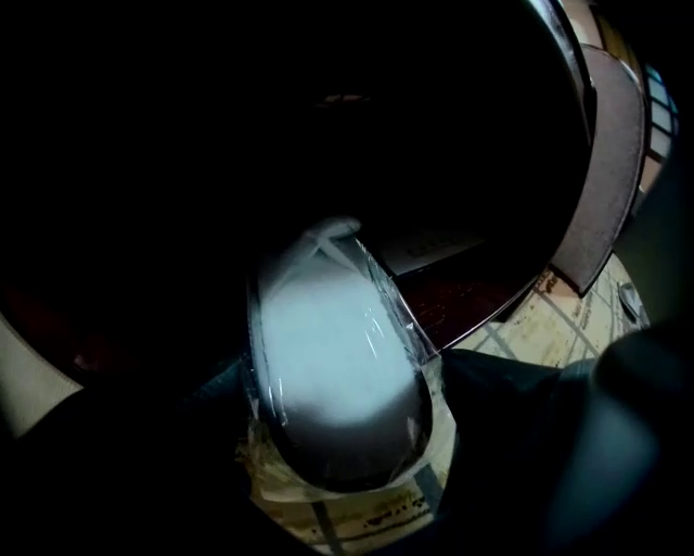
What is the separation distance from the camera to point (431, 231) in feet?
0.781

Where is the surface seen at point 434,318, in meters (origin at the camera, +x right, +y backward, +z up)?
(0.081, -0.129, -0.038)

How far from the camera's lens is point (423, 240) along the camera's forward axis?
22.0 cm

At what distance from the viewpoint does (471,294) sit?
0.141 metres

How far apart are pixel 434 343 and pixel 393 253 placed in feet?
0.392

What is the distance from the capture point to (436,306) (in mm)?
138

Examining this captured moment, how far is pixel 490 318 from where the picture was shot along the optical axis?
0.121 metres

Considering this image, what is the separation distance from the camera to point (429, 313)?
133mm

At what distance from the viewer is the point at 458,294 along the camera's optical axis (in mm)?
144

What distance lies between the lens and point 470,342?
21.0 cm

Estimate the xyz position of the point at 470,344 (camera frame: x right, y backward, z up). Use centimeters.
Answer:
(20.3, -20.8, -10.9)

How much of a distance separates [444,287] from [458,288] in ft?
0.053

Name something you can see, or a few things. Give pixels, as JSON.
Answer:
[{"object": "wrapped slippers", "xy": [332, 369]}]
